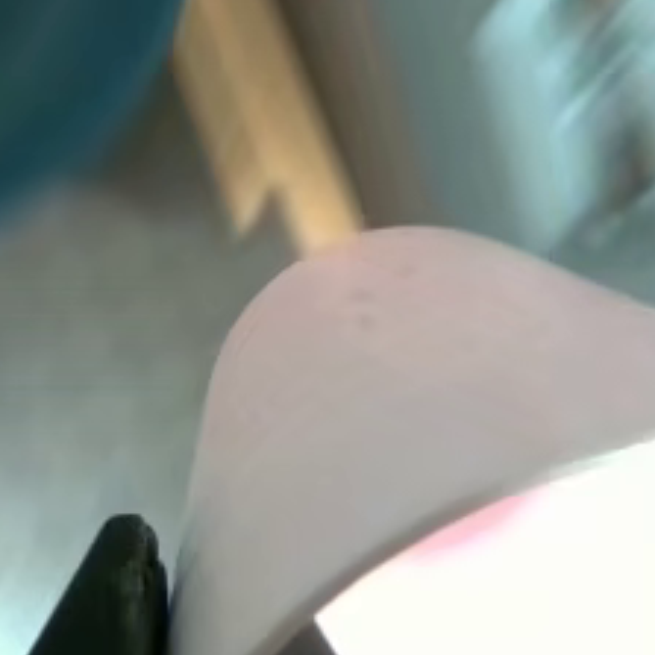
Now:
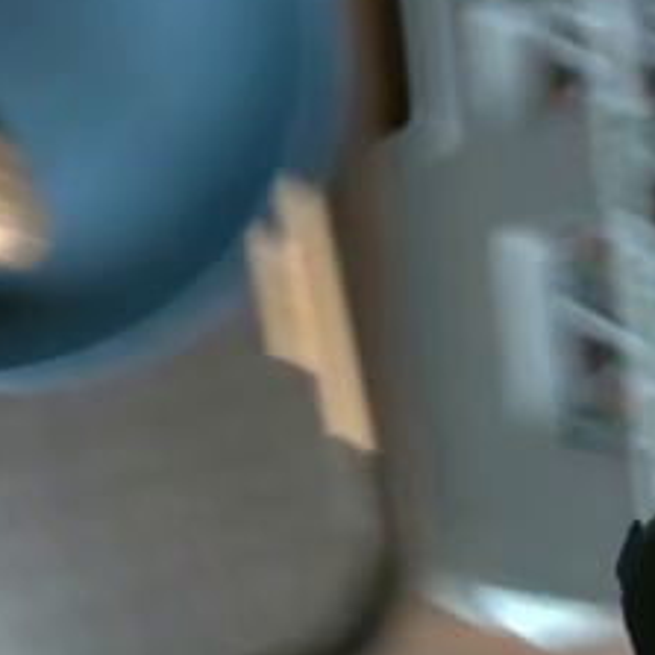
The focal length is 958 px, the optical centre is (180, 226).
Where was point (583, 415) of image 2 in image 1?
[609, 219]
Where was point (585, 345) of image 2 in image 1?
[602, 127]
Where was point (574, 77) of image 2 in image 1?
out of view
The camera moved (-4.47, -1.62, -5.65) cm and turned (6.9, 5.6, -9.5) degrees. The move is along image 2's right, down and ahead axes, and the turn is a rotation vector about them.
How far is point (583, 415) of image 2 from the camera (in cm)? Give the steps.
Same point in image 1: (609, 219)
Lens distortion: small
Corrected for the turn = (609, 219) rotated by (-6.9, -5.6, 9.5) degrees = (491, 394)
Shift in x = 491 - 583 = -92 px
Pixels from centre = 491 - 180 = 311 px
Depth = (focal length * move right - pixels from centre * move ahead) / shift = (958 * (-4.47) - 311 * (-5.65)) / (-92) = (-4282.26 - (-1757.15)) / (-92) = -2525.11 / (-92) = 27.4 cm
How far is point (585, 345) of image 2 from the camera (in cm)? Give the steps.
Same point in image 1: (602, 127)
Lens distortion: small
Corrected for the turn = (602, 127) rotated by (-6.9, -5.6, 9.5) degrees = (495, 304)
Shift in x = 495 - 585 = -90 px
Pixels from centre = 495 - 180 = 315 px
Depth = (focal length * move right - pixels from centre * move ahead) / shift = (958 * (-4.47) - 315 * (-5.65)) / (-90) = (-4282.26 - (-1779.75)) / (-90) = -2502.51 / (-90) = 27.8 cm
